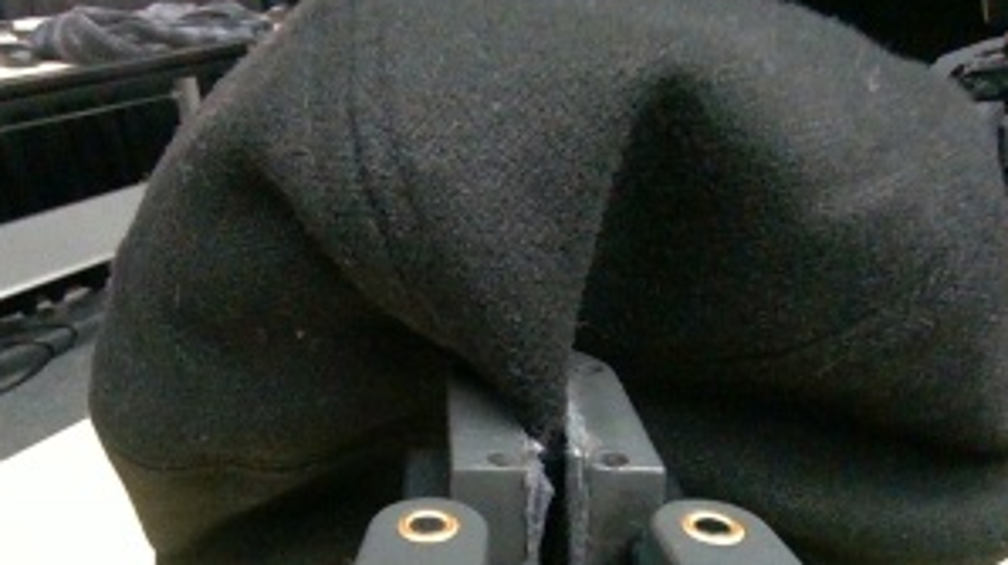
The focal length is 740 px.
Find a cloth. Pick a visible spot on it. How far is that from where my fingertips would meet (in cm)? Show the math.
Where the fingertips would meet: pixel (526, 404), depth ≈ 11.2 cm
Cloth: pixel (556, 174), depth ≈ 8.2 cm
Forward = object depth − fingertip depth = 8.2 − 11.2 = -3.0 cm
Right of the fingertips ≈ 0.0 cm
Down from the fingertips ≈ -2.7 cm
Total distance = √(forward² + right² + down²) = √((-3.0)² + 0.0² + (-2.7)²) = 4.0 cm
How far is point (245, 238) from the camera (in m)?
0.091
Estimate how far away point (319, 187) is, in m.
0.093
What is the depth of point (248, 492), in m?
0.112
